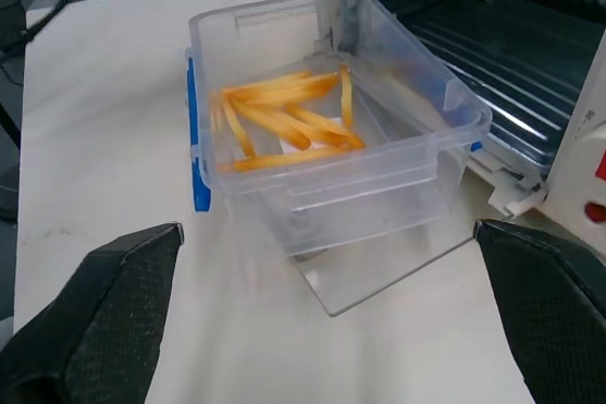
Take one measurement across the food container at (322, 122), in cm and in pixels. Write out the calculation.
Physical size: about 14.1 cm
Opposite edges: (200, 145), (474, 95)
Apparent size = sqrt((474 - 200)^2 + (145 - 95)^2) = 279 px
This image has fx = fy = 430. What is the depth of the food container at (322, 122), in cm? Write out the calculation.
Distance = focal length * physical size / apparent size = 430 * 14.1 / 279 = 21.7 cm
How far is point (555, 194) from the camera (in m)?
0.247
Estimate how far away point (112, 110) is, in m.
0.422
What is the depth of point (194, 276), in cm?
27.7
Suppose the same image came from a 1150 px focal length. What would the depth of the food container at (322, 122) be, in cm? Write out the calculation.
Distance = focal length * physical size / apparent size = 1150 * 14.1 / 279 = 58.1 cm
